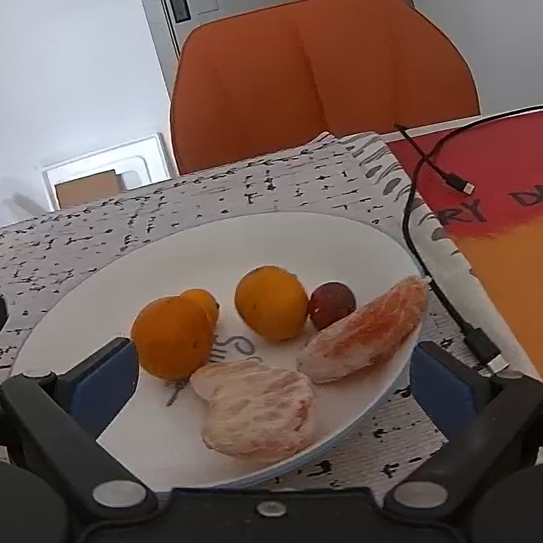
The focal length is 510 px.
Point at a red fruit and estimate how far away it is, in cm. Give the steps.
Location: (331, 302)
Edges: (309, 314), (351, 291)
Apparent span = √((351 − 309)² + (314 − 291)²) = 48 px
Real span ≈ 2.4 cm
Distance from the camera = focal length × real span / apparent span = 510 × 2.4 / 48 = 25.5 cm
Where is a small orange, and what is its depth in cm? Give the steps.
Location: (171, 333)
Edges: (160, 299), (186, 378)
Apparent span = √((186 − 160)² + (378 − 299)²) = 83 px
Real span ≈ 4.2 cm
Distance from the camera = focal length × real span / apparent span = 510 × 4.2 / 83 = 25.8 cm
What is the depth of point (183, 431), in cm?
21.6
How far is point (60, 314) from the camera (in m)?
0.28
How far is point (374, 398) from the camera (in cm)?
16.5
